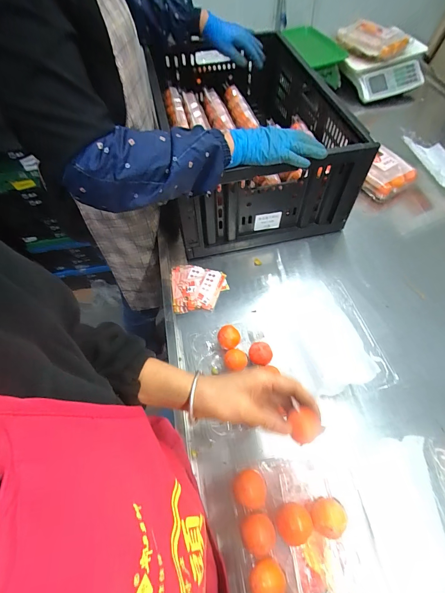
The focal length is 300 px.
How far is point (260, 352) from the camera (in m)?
0.536
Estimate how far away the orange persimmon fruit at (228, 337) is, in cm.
57.7
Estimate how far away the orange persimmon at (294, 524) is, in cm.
38.1
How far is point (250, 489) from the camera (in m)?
0.378
